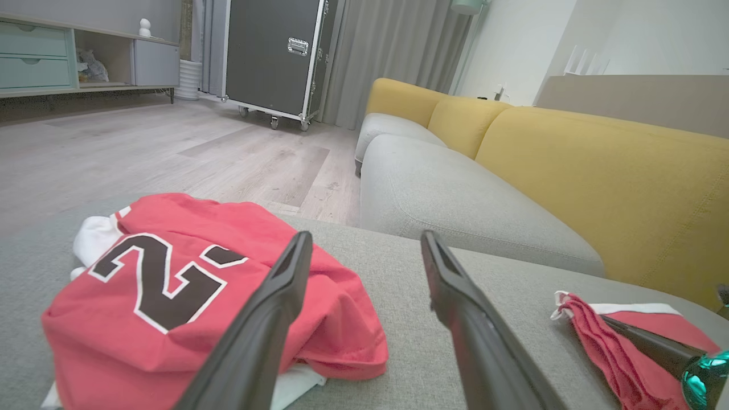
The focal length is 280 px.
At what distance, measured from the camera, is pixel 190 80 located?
8.381 feet

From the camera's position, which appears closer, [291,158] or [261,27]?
[291,158]

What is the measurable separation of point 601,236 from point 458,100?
1.630 metres

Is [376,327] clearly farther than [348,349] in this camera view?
Yes

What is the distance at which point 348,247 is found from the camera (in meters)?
0.343

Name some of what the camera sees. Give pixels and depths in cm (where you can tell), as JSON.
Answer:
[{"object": "black wheeled case", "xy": [273, 57], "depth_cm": 218.5}, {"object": "jersey", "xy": [171, 273], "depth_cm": 17.2}, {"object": "low cabinet", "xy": [45, 63]}, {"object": "yellow backrest", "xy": [598, 171], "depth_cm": 79.0}]

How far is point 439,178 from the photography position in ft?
2.662

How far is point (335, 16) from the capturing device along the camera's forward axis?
2.862 metres

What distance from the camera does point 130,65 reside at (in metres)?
1.839

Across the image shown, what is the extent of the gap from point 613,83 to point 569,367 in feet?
4.817

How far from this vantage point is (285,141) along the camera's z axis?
2.151m

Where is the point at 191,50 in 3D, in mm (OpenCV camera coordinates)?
(-1678, -1628, 2624)

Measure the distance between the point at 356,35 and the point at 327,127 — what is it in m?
1.072

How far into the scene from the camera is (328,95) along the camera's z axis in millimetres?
3311

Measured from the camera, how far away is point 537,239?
631mm

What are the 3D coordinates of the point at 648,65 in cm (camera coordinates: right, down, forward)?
(136.1, -73.2, 125.3)

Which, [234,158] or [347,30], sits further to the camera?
[347,30]

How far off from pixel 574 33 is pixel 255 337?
216.1cm
